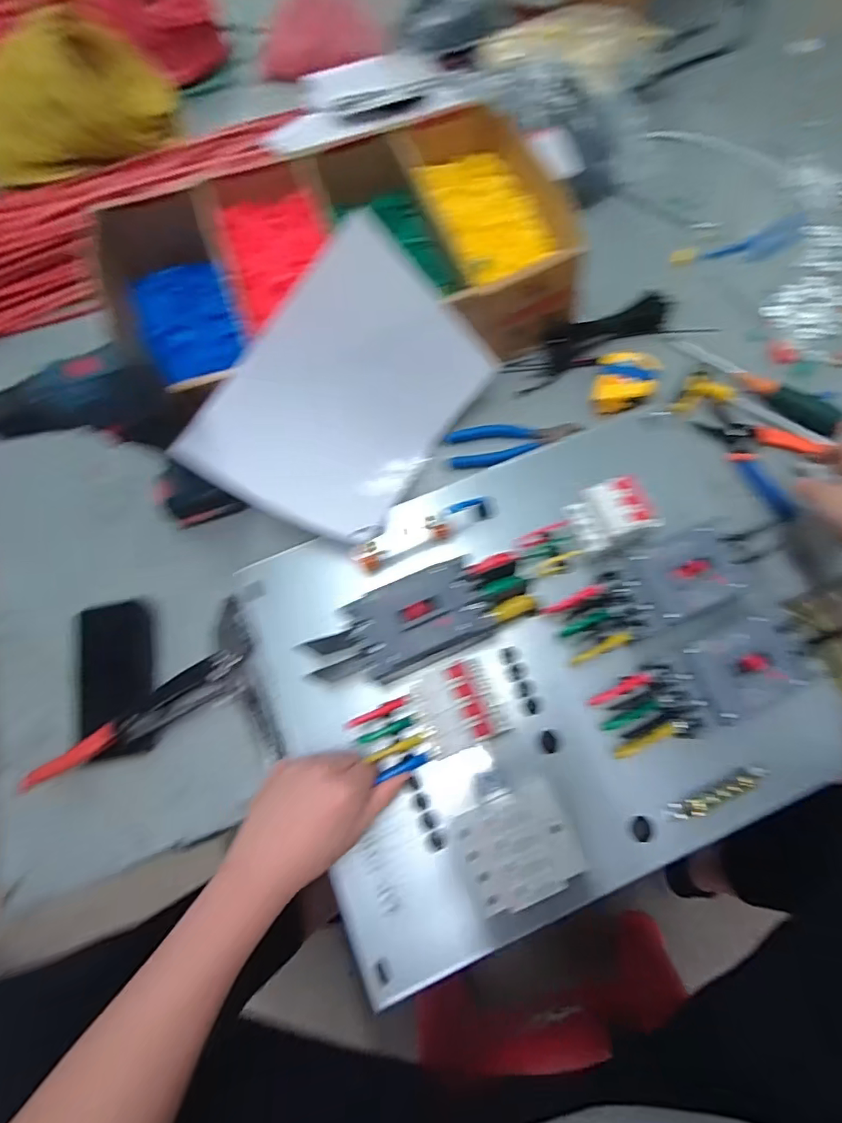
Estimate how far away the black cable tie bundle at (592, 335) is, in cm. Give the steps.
Edges: (506, 370), (673, 303)
True size: about 22.4 cm
Size in pixels = sqrt((673 - 506)^2 + (370 - 303)^2) = 180 px
Focal length: about 520 px
Depth = focal length * true size / size in pixels = 520 * 22.4 / 180 = 64.7 cm
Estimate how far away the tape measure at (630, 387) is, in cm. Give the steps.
Edges: (592, 383), (659, 383)
True size: about 7.8 cm
Size in pixels = 659 - 592 = 67 px
Depth = focal length * true size / size in pixels = 520 * 7.8 / 67 = 60.5 cm
